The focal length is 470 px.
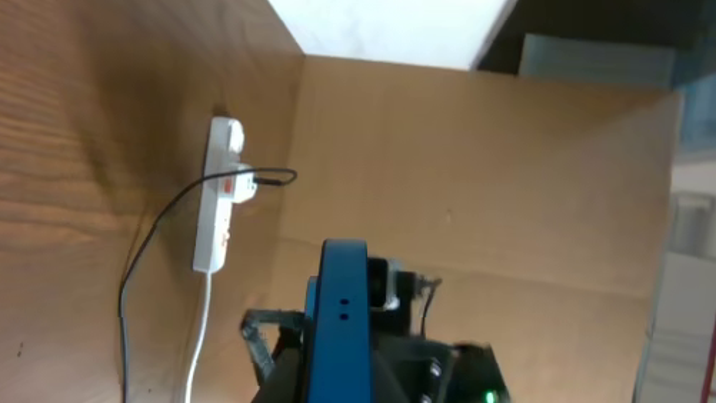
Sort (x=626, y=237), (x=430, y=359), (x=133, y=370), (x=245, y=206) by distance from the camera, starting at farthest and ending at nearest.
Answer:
(x=626, y=237), (x=245, y=206), (x=133, y=370), (x=430, y=359)

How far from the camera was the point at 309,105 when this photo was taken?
1021 millimetres

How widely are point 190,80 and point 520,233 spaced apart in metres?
0.71

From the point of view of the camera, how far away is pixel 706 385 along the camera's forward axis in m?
2.58

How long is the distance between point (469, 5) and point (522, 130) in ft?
1.20

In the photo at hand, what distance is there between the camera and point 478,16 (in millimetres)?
704

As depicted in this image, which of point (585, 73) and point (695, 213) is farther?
point (695, 213)

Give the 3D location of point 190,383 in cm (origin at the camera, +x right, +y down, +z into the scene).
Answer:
(-24.4, 26.5, 65.7)

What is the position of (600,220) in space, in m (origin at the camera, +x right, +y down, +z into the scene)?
(0.478, 0.038, 0.934)

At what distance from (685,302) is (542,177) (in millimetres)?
2514

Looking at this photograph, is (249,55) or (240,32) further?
(249,55)

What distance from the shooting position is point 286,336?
35.2 centimetres

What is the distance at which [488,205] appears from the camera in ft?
3.17

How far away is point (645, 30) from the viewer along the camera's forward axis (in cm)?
86.6

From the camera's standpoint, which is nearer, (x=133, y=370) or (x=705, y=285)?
(x=133, y=370)

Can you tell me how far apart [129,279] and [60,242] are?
11.7cm

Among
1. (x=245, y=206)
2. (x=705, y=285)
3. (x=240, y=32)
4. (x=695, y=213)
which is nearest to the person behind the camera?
(x=240, y=32)

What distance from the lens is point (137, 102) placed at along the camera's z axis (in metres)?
0.43

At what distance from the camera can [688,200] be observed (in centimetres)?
298.7

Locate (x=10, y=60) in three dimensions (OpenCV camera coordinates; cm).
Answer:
(-22.2, -9.0, 28.5)

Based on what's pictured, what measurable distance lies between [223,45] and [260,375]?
1.473 ft

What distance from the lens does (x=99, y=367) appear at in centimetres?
42.8

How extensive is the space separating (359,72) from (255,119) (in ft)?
1.06
